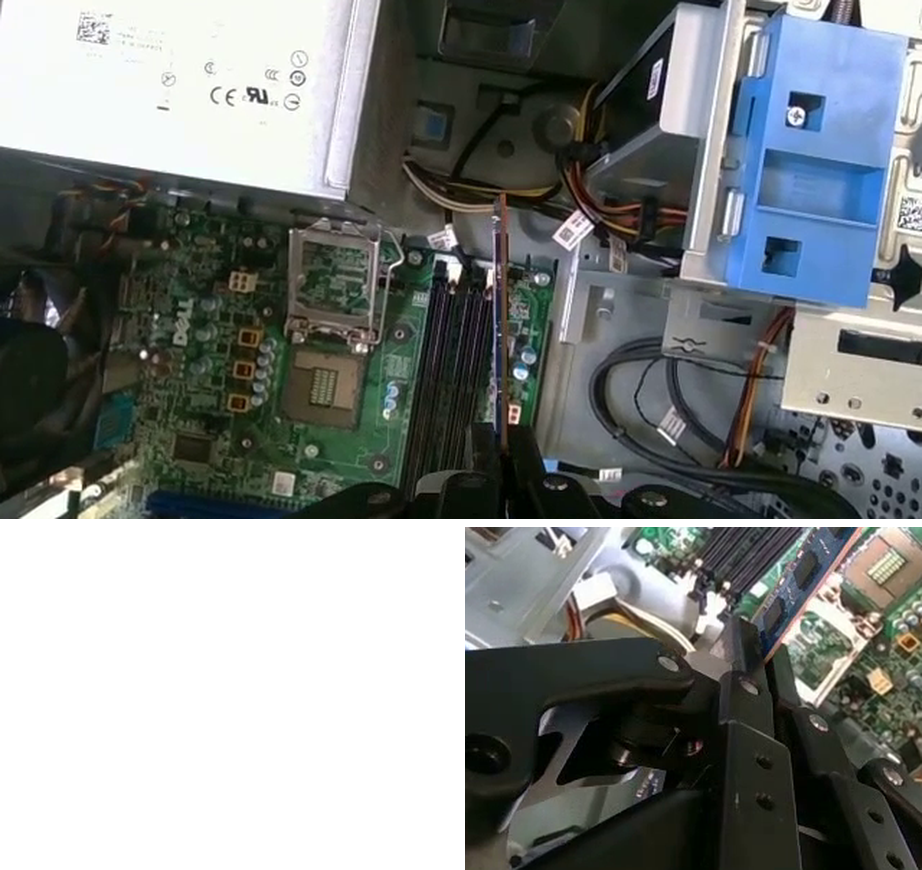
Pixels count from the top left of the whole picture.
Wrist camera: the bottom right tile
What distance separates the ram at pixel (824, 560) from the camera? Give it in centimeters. 13.2
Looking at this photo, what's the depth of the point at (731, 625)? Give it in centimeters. 15.0
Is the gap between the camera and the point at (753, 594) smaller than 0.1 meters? no
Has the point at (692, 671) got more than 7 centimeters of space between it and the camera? yes
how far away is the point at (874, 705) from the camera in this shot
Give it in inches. 13.7
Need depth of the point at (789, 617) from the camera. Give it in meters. 0.138
